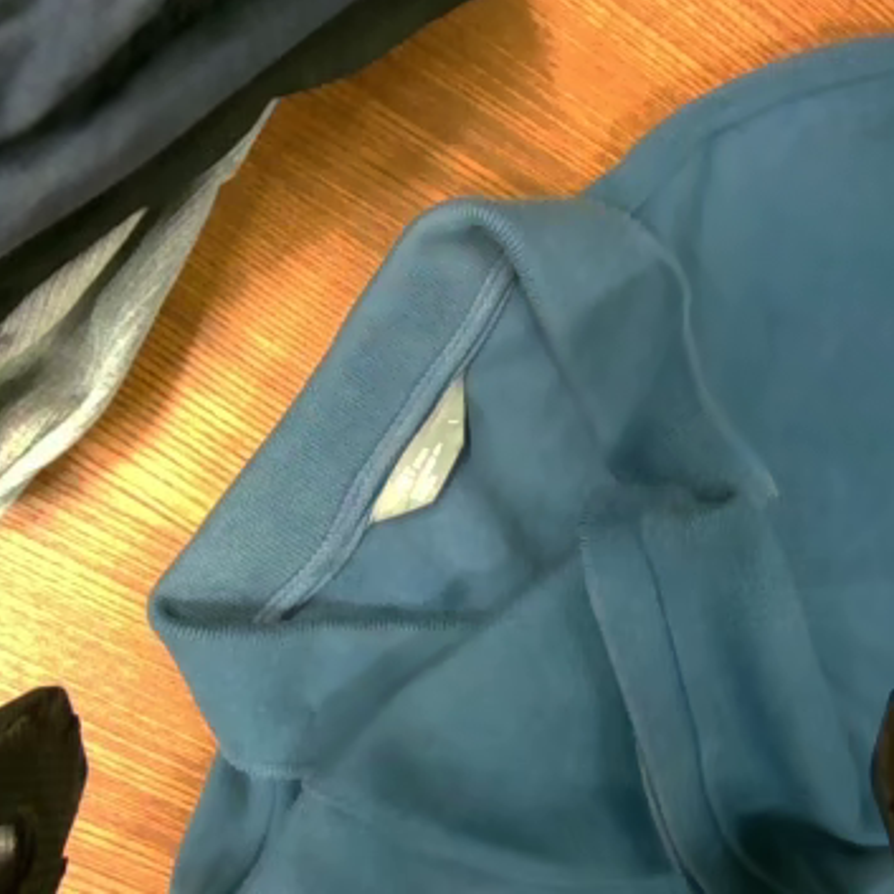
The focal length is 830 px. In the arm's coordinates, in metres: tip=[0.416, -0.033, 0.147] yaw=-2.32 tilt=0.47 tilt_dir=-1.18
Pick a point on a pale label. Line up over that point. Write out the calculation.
Pale label: pixel (426, 457)
Where the gripper would land: (370, 538)
Error right in the picture ~ 0.016 m
Error up in the picture ~ 0.025 m
Picture right, in the arm's axes = (cos(yaw), sin(yaw)) = (cos(-2.32), sin(-2.32)) = (-0.681, -0.732)
Picture up, in the arm's axes = (-sin(yaw), cos(yaw)) = (0.732, -0.681)
Move = error right * picture right + error up * picture up = 0.016 * (-0.681, -0.732) + 0.025 * (0.732, -0.681) = (0.007, -0.029) m
New position = tip + move = (0.416, -0.033) + (0.007, -0.029) = (0.423, -0.062) m
Length of the move = sqrt(0.007**2 + (-0.029)**2) = 0.030 m
Lined up already (within 0.02 m)? 0.030 >= 0.02, so no
